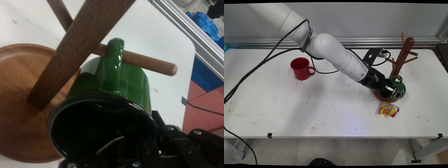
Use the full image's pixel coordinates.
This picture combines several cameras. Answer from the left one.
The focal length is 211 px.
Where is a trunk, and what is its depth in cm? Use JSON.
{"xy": [80, 45], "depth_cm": 15.3}
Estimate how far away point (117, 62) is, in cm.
14.2
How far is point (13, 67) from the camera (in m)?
0.26
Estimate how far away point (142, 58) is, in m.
0.15
